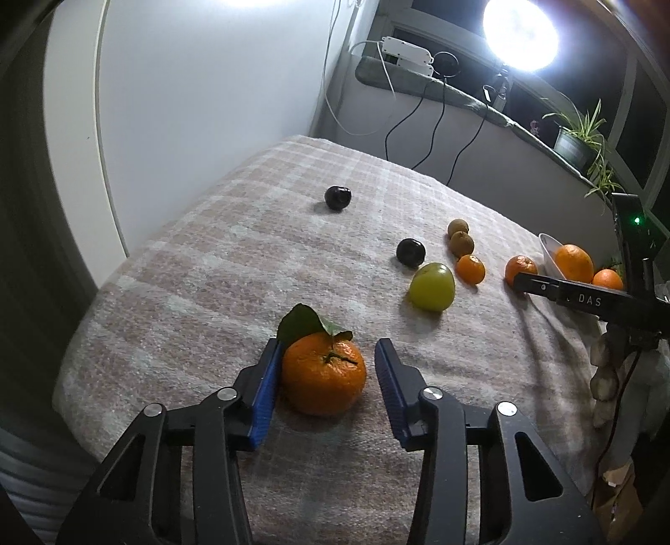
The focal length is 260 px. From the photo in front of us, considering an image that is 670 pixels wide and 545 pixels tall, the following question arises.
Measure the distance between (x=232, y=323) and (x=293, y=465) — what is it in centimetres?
7.9

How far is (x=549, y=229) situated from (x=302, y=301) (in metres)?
0.895

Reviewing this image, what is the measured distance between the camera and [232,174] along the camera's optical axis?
254 mm

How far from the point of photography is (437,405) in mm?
69

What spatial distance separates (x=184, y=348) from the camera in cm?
11.4

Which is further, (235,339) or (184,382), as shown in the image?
(235,339)

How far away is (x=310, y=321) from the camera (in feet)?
0.360

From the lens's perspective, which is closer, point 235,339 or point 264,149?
point 235,339

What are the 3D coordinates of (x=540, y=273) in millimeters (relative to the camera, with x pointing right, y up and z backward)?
(297, 8, -276)

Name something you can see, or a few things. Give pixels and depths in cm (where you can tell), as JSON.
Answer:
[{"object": "potted plant", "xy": [577, 138]}, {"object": "plate", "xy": [550, 255]}, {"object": "leafy mandarin", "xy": [323, 378], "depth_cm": 9.5}, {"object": "bright lamp", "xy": [519, 33]}]

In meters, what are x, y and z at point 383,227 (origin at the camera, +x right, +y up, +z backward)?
(0.049, 0.047, -0.233)

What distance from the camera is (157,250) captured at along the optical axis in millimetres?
153

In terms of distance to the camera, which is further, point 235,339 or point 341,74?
point 341,74

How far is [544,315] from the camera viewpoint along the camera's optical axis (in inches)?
8.22

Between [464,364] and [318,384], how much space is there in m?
0.106

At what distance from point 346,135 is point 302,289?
0.604 m

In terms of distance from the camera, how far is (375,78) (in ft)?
1.597

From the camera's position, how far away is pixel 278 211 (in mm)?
214
